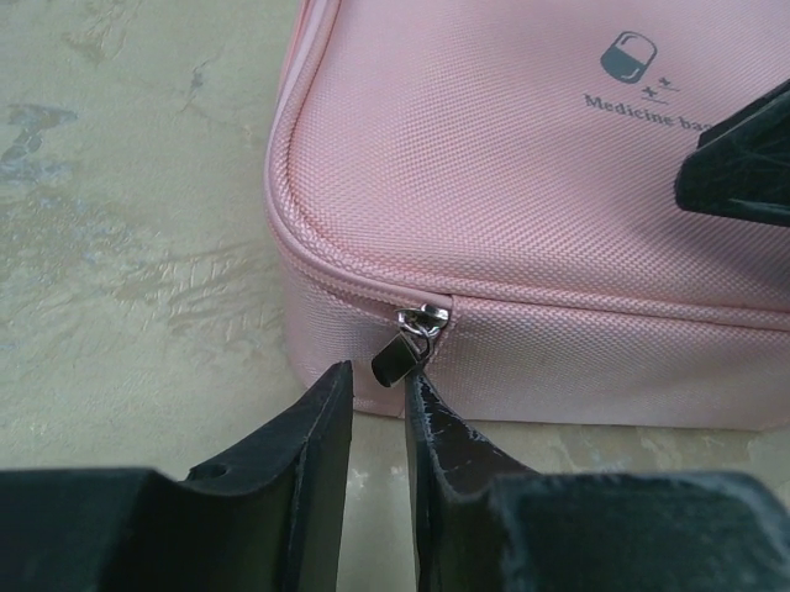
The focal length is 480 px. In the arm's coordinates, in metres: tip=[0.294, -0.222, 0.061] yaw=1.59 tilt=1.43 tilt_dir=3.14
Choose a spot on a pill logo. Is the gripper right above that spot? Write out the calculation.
Pill logo: at (630, 56)
Where the gripper would land: (376, 379)
Gap right in the picture ~ 0.092 m
Gap up in the picture ~ 0.119 m
Picture right, in the arm's axes = (cos(yaw), sin(yaw)) = (cos(1.59), sin(1.59)) = (-0.019, 1.000)
Picture up, in the arm's axes = (-sin(yaw), cos(yaw)) = (-1.000, -0.019)
Move = gap right * picture right + gap up * picture up = 0.092 * (-0.019, 1.000) + 0.119 * (-1.000, -0.019) = (-0.121, 0.090) m
Target = tip + move = (0.294, -0.222) + (-0.121, 0.090) = (0.173, -0.132) m
Distance to move = sqrt((-0.121)**2 + 0.090**2) = 0.151 m
Lined up (within 0.02 m)? 0.151 >= 0.02, so no
